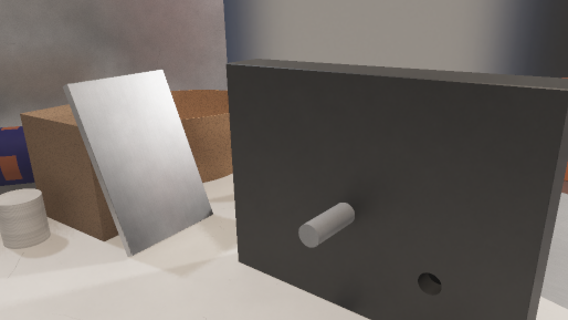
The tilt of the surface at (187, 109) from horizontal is 83°.
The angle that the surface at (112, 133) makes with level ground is 69°.
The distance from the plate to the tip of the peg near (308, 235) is 0.038 m.
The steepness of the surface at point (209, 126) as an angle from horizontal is 88°.
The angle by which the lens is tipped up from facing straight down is 72°.
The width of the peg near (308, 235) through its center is 0.014 m.
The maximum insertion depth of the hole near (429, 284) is 0.014 m.
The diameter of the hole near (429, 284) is 0.014 m.
